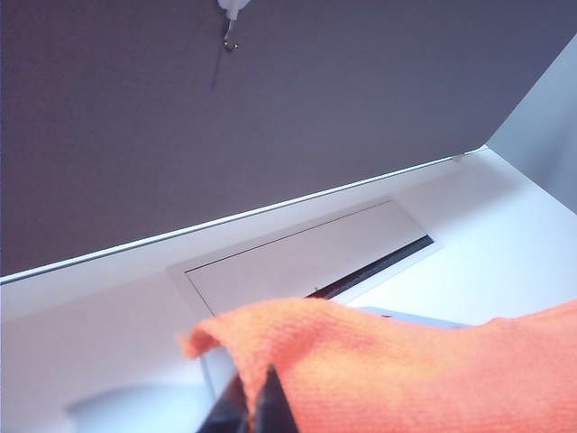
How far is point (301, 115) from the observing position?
39.6 cm

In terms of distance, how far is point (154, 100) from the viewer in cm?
27.7

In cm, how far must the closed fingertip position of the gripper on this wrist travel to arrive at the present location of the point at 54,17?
20.6

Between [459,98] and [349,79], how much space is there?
0.294 m

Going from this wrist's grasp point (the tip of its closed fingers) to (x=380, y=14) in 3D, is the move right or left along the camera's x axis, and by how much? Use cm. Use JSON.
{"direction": "right", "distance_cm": 8.3}

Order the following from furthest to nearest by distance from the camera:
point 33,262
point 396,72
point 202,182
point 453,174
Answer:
point 453,174
point 396,72
point 202,182
point 33,262

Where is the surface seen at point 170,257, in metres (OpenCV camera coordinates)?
(-0.123, 0.039, 0.402)

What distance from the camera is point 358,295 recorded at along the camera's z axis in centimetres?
46.6

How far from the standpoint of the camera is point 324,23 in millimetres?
324

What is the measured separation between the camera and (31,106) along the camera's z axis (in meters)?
0.228

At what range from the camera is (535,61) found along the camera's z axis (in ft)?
2.350

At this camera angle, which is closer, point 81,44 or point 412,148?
point 81,44

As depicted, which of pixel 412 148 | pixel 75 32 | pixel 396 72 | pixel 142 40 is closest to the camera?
pixel 75 32

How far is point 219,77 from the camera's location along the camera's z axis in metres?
0.297

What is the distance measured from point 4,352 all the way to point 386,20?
40.3 cm

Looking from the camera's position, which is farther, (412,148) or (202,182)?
(412,148)

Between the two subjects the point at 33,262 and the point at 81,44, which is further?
the point at 33,262

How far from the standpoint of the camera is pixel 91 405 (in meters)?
0.285

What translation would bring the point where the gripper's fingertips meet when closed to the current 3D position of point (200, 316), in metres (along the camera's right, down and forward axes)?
(-0.077, 0.051, 0.273)

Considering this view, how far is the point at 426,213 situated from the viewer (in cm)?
66.2

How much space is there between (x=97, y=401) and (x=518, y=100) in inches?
34.47

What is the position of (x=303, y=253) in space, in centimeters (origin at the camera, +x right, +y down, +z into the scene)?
(0.8, 4.2, 48.0)

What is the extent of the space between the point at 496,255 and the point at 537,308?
0.097 metres

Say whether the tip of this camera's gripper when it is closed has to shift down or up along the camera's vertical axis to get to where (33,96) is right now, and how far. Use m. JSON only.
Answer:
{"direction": "up", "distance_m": 0.104}

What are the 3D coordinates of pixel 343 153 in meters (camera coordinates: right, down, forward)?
(0.059, -0.080, 0.512)

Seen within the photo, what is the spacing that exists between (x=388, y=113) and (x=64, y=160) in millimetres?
369

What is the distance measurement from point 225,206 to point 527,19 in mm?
491
